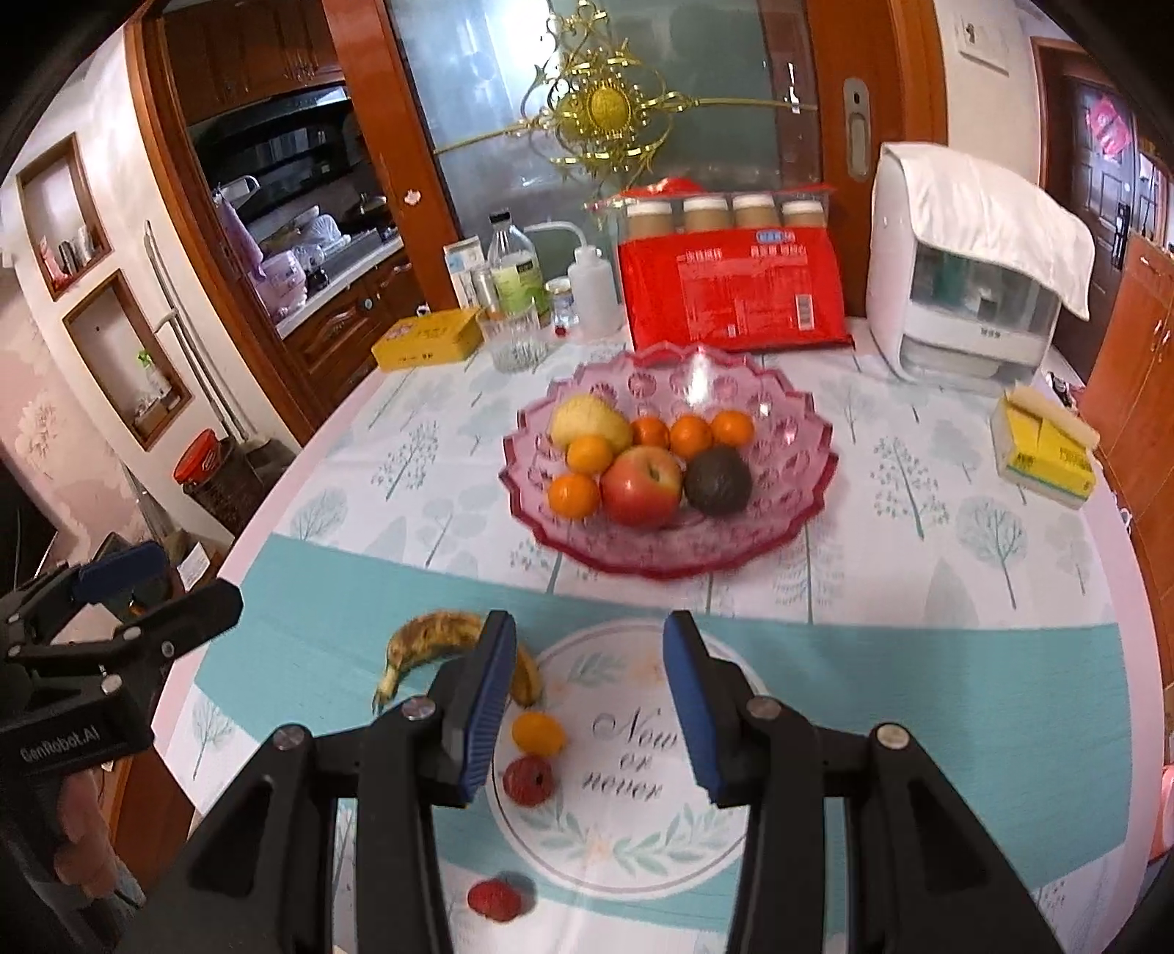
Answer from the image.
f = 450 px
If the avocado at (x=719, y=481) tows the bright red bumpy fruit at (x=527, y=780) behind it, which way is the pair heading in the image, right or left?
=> Right
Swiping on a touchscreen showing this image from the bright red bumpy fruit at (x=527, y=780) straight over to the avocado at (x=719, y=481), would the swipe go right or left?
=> Right
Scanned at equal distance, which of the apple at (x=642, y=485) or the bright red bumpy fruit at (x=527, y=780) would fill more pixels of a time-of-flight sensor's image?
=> The apple
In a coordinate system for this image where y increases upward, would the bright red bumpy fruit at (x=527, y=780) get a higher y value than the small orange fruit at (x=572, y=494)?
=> No
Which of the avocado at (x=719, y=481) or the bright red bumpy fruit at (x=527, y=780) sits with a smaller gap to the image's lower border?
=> The bright red bumpy fruit
